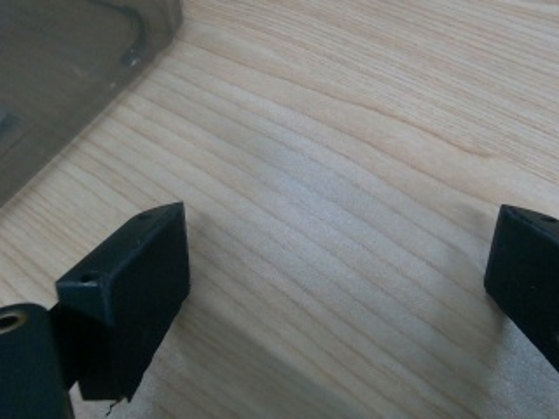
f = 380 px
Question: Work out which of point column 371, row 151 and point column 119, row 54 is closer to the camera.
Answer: Looking at point column 371, row 151 and point column 119, row 54, what sits nearer the lens is point column 371, row 151.

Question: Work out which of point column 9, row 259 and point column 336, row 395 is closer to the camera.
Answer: Looking at point column 9, row 259 and point column 336, row 395, what sits nearer the lens is point column 336, row 395.

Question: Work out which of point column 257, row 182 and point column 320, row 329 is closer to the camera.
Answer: Looking at point column 257, row 182 and point column 320, row 329, what sits nearer the lens is point column 320, row 329.

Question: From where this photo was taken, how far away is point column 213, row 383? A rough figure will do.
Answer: Along the camera's viewing axis, point column 213, row 383 is 9 centimetres out.

